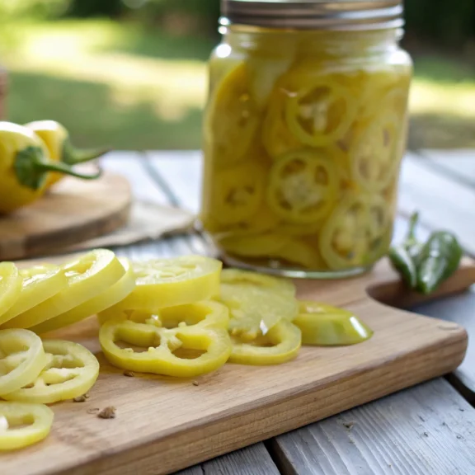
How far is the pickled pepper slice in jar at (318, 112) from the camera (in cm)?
79.8
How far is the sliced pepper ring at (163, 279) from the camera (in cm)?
74.7
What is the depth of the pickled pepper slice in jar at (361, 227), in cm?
81.7
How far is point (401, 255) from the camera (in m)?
0.83
